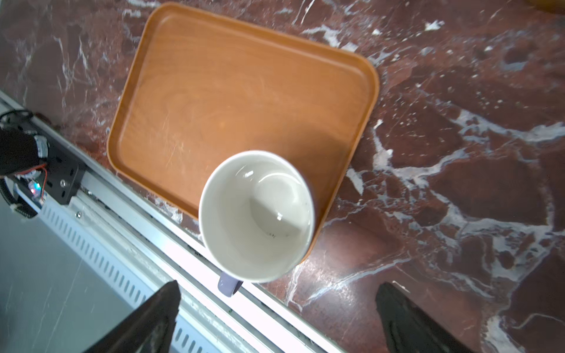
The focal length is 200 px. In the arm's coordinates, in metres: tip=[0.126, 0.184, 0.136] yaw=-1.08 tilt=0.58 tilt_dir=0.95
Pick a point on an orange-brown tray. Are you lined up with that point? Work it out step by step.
Orange-brown tray: pixel (232, 87)
Where the gripper would land: (289, 260)
Offset right in the image ≈ -0.087 m
Offset up in the image ≈ 0.161 m
Image right, in the arm's axes = (cos(yaw), sin(yaw)) = (cos(-1.08), sin(-1.08)) = (0.471, -0.882)
Image up, in the arm's axes = (-sin(yaw), cos(yaw)) = (0.882, 0.471)
Move = offset right × image right + offset up × image up = -0.087 × (0.471, -0.882) + 0.161 × (0.882, 0.471) = (0.101, 0.153) m
New position = tip + move = (0.126, 0.184) + (0.101, 0.153) = (0.227, 0.337) m
Length of the move = √(0.101² + 0.153²) = 0.183 m
Lined up (within 0.02 m)? 0.183 ≥ 0.02, so no
